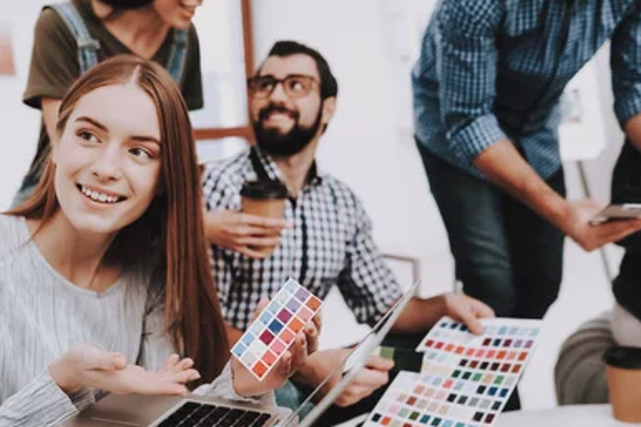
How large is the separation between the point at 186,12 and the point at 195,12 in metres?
0.02

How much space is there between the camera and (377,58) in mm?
1620

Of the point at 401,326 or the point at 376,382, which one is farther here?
the point at 401,326

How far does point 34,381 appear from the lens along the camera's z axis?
850mm

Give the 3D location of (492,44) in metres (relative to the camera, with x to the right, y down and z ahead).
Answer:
(0.37, -0.37, 1.52)

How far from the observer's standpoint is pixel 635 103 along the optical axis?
165 centimetres

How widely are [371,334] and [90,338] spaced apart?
413 millimetres

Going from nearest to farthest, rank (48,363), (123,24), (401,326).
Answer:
(48,363) < (123,24) < (401,326)

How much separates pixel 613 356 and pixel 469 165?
1.79 feet

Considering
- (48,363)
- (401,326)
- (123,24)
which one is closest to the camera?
(48,363)

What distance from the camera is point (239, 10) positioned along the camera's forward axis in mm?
1351

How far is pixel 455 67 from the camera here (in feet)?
5.04

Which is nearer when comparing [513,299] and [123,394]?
[123,394]

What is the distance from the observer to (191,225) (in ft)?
3.38

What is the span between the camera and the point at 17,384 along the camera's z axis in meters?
0.92

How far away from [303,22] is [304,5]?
0.04 meters

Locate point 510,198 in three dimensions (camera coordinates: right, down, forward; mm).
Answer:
(450, -35, 1658)

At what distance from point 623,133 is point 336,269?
75 cm

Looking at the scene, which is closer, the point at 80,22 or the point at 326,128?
the point at 80,22

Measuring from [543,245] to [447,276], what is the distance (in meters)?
0.25

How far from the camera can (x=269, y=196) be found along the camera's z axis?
1.27 m

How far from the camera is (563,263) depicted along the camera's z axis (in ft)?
5.68

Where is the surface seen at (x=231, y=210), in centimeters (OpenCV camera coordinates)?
(-18, -1, 138)
